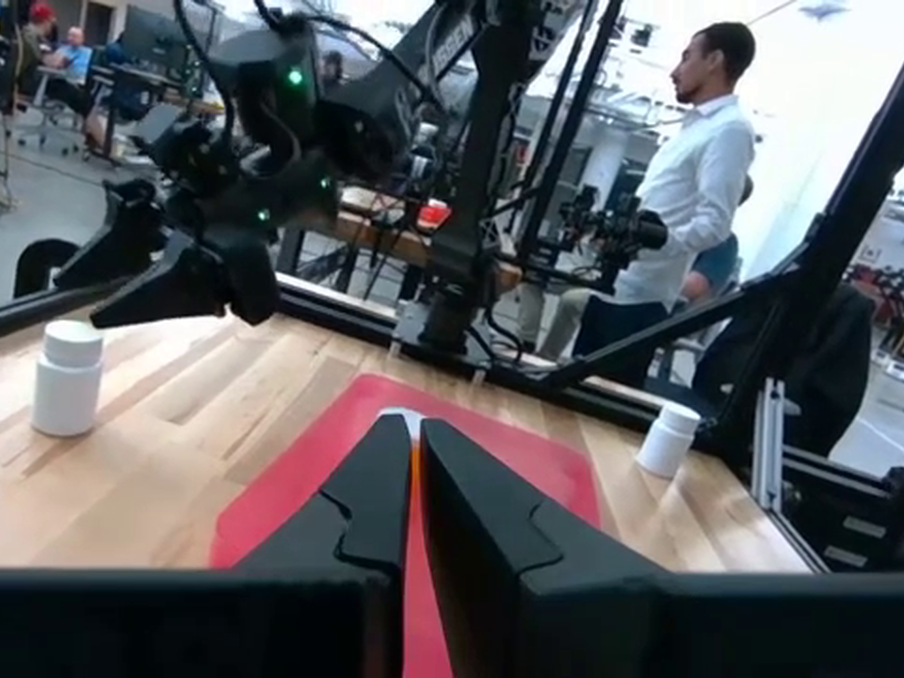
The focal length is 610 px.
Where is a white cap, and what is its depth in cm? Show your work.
Location: (72, 345)
Opposite edges: (73, 321), (73, 368)
Size in pixels = 368 - 321 = 47 px
Actual size ≈ 3.2 cm
Distance = focal length × actual size / size in pixels = 610 × 3.2 / 47 = 41.5 cm
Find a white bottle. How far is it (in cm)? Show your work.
Location: (64, 388)
Opposite edges: (60, 436), (76, 320)
Size in pixels = √((76 - 60)² + (436 - 320)²) = 117 px
Actual size ≈ 7.9 cm
Distance = focal length × actual size / size in pixels = 610 × 7.9 / 117 = 41.2 cm
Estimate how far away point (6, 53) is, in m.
3.658
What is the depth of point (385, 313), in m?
0.825
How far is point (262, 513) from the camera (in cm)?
28.0
